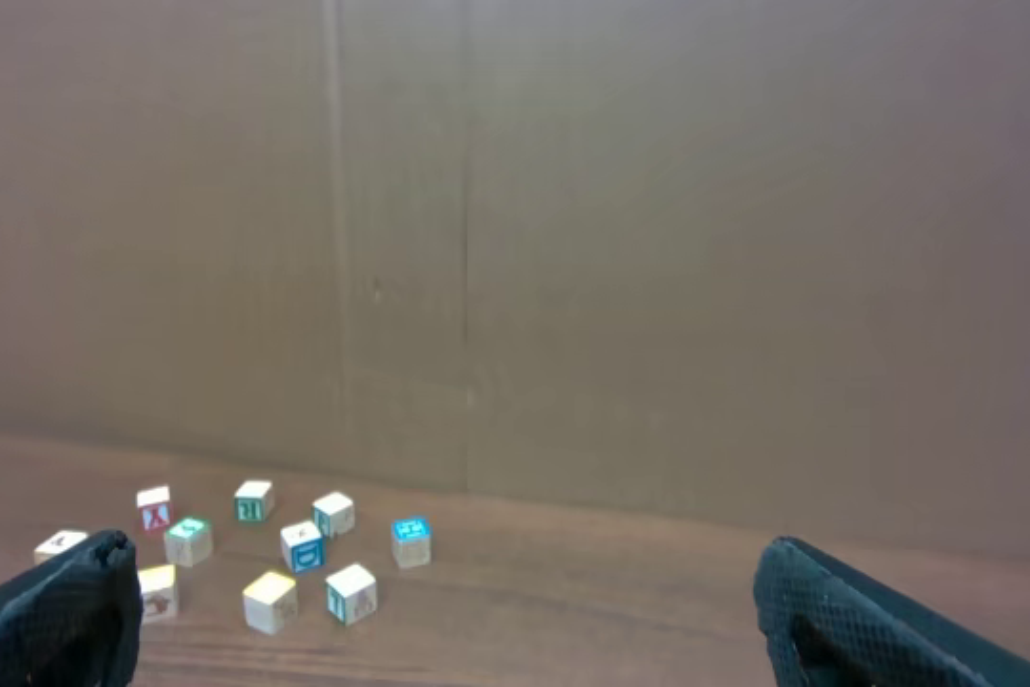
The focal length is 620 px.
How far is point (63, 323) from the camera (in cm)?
83.0
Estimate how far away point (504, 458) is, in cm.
67.9
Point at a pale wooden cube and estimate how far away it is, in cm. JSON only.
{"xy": [269, 594], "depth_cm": 48.3}
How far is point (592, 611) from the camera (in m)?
0.504
